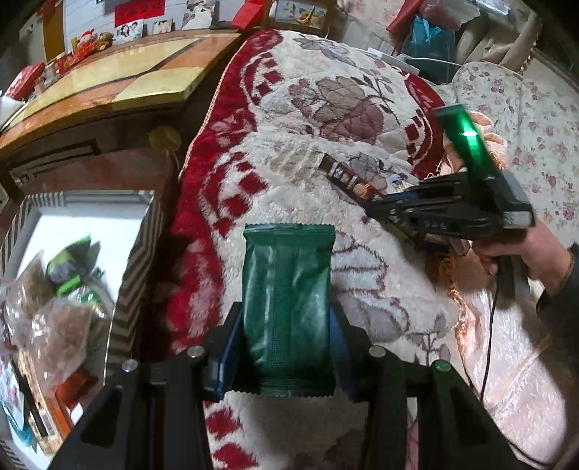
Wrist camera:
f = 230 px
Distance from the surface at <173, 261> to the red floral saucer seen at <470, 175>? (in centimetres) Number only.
no red floral saucer in this image

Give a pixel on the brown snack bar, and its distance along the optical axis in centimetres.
<344, 175>, 25.7 cm

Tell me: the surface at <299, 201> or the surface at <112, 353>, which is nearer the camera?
surface at <112, 353>

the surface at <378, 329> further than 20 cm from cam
no

